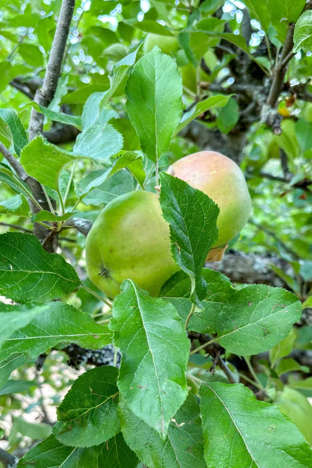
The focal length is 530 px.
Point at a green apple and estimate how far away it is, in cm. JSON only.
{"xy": [130, 245], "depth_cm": 29.7}
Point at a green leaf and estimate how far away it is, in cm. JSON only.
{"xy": [147, 355], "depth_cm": 23.7}
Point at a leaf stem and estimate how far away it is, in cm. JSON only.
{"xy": [70, 182], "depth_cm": 31.2}
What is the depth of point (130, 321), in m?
0.250
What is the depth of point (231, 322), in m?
0.305
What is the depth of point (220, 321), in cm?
30.7
